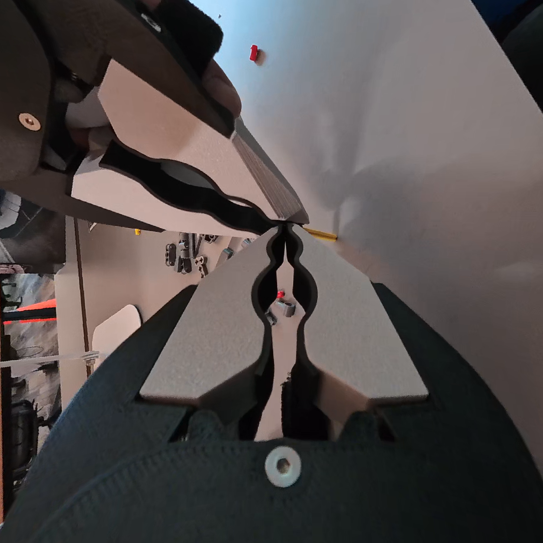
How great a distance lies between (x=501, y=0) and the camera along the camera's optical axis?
54.7cm

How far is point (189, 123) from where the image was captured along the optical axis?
0.103 m

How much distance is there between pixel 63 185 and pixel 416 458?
146 mm

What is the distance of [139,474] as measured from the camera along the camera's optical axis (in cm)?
5.1

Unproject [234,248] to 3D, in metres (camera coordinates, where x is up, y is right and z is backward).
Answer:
(0.019, -0.029, -0.247)

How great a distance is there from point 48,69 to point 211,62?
0.176 feet

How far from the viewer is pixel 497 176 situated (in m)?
0.126

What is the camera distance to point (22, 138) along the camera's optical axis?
103mm

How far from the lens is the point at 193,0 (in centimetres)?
29.8

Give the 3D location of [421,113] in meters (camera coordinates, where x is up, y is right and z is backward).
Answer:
(0.082, 0.078, -0.148)

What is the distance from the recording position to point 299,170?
0.667ft

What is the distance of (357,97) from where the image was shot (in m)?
0.173

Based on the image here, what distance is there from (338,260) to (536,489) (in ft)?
0.235

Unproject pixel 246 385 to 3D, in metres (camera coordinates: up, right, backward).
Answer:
(-0.026, -0.005, -0.070)

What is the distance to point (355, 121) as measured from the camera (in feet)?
0.570
